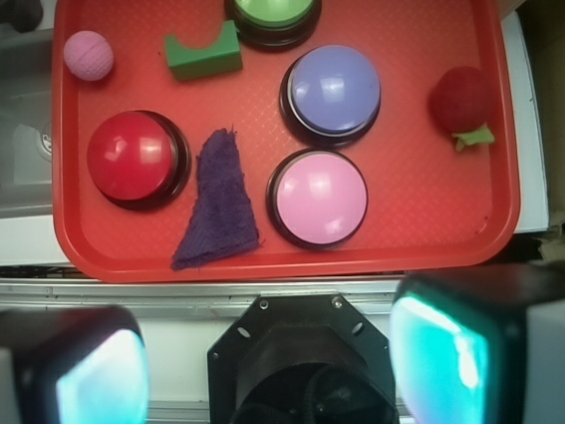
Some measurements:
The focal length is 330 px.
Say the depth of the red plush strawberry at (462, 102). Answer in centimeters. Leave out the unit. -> 26.1
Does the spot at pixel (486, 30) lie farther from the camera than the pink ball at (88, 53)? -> yes
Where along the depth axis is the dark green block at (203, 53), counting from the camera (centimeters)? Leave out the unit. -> 25.8
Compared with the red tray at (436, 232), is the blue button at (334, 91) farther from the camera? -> no
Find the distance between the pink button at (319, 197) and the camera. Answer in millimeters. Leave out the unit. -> 252
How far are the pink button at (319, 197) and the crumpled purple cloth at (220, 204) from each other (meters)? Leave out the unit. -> 0.080
